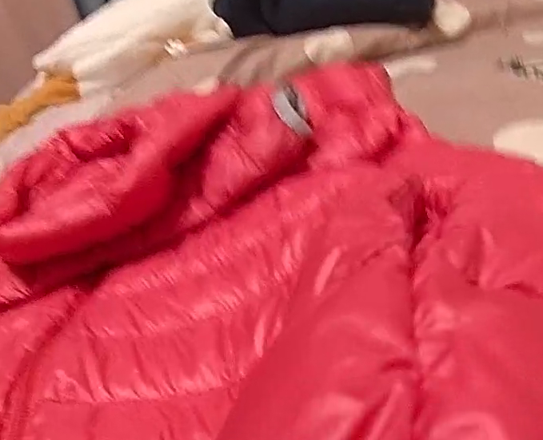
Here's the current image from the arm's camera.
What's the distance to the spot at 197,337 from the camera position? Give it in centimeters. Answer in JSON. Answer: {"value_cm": 19.4}
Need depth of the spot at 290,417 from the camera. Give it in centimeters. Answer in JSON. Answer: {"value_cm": 6.7}
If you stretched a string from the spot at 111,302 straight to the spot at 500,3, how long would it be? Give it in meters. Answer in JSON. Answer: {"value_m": 0.715}
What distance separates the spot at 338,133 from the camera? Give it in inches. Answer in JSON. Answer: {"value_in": 12.1}
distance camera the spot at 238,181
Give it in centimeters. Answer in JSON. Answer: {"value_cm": 28.3}
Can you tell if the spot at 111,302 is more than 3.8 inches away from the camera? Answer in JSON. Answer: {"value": true}
